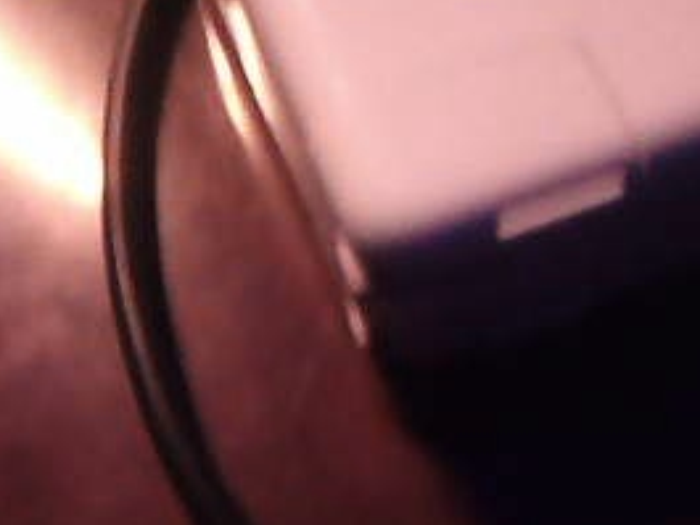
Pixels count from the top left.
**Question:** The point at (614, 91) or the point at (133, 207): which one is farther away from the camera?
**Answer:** the point at (133, 207)

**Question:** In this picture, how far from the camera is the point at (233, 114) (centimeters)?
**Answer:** 15.5 cm

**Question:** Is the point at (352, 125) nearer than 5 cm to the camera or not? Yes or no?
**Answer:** no

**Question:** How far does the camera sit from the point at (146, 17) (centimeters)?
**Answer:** 16.2 cm

